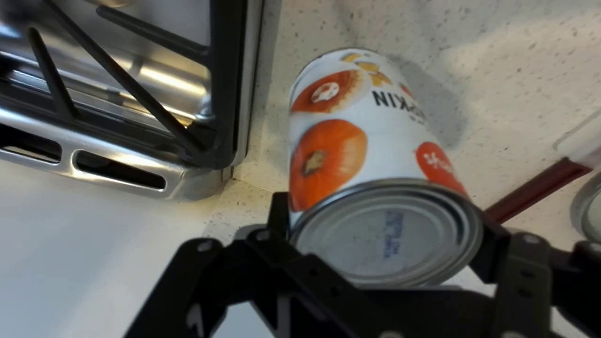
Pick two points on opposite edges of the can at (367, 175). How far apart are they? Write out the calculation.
True size ≈ 6.7 cm
Edges: (290, 219), (435, 138)
Size in pixels = √((435 − 290)² + (219 − 138)²) = 166 px
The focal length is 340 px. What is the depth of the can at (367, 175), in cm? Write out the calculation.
Distance = focal length × true size / size in pixels = 340 × 6.7 / 166 = 13.7 cm
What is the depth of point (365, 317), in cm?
7.4
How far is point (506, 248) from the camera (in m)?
0.120
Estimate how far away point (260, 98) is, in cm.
30.1
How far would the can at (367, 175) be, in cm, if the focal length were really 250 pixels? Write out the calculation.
Distance = focal length × true size / size in pixels = 250 × 6.7 / 166 = 10.1 cm
